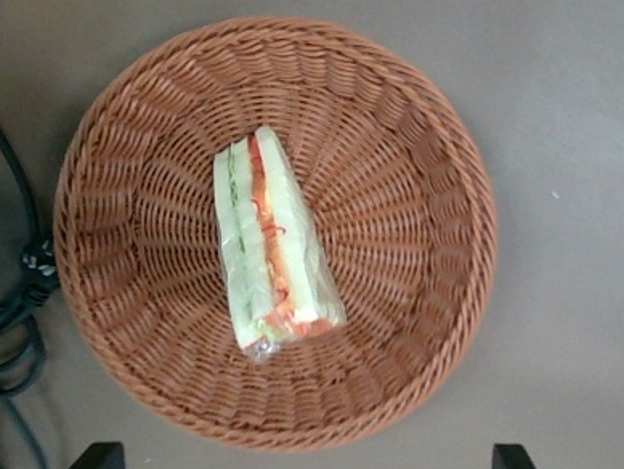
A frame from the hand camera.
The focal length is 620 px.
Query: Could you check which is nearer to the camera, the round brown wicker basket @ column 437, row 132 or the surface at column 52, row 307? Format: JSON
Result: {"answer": "round brown wicker basket @ column 437, row 132"}
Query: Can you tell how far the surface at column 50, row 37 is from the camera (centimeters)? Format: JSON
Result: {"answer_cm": 45.7}
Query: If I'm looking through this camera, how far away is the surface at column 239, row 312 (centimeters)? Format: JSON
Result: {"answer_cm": 35.6}
